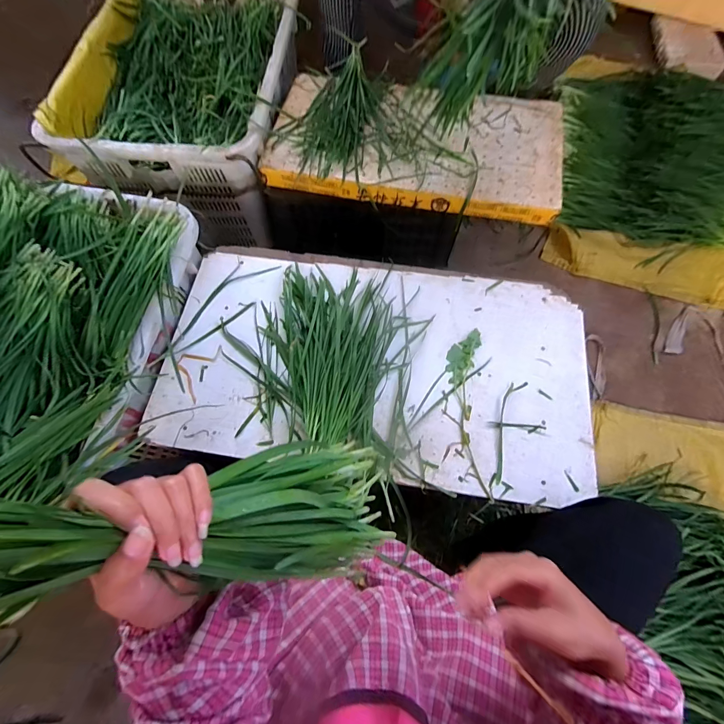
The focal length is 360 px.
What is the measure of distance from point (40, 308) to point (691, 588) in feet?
3.863

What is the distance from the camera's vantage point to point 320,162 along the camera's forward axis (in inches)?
29.58

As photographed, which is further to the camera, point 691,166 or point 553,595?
point 691,166

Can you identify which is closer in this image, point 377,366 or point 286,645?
point 286,645

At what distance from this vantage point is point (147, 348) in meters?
0.548

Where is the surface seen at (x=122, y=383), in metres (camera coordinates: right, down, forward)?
(-0.343, 0.031, 0.513)

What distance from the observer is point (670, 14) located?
4.136ft

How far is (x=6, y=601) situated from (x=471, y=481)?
50.5 centimetres

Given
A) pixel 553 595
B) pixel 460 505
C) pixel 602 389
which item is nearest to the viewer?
pixel 553 595

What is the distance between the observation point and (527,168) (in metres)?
0.736

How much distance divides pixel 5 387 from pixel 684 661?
1.138m

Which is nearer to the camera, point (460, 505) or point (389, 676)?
point (389, 676)

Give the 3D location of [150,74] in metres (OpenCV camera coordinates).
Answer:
(-0.520, -0.707, 0.880)

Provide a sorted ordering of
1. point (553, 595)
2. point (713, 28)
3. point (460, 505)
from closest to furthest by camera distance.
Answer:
point (553, 595) < point (460, 505) < point (713, 28)

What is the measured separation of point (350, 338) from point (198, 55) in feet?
2.909

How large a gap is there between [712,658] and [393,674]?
2.120 feet

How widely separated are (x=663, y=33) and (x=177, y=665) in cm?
201.2

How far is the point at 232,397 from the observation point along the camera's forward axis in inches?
23.05

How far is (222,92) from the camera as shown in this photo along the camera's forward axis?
819 mm

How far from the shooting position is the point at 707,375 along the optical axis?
84.4 cm

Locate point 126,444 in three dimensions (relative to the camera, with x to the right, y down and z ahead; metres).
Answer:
(-0.341, 0.119, 0.517)

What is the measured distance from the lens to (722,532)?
691 mm

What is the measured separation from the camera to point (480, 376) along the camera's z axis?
59.9 cm
